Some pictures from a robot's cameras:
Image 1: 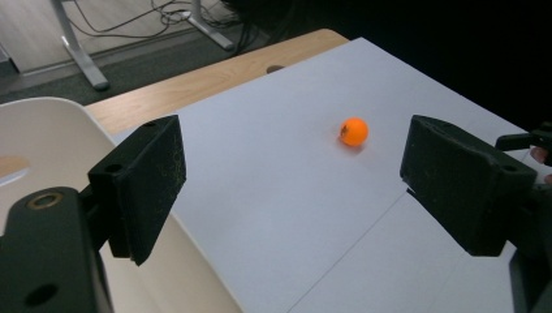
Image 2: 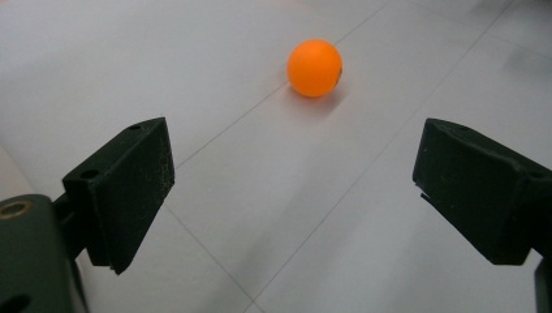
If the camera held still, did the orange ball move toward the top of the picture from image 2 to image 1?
no

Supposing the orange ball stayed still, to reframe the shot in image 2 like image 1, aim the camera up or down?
up

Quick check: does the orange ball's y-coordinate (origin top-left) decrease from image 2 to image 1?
no

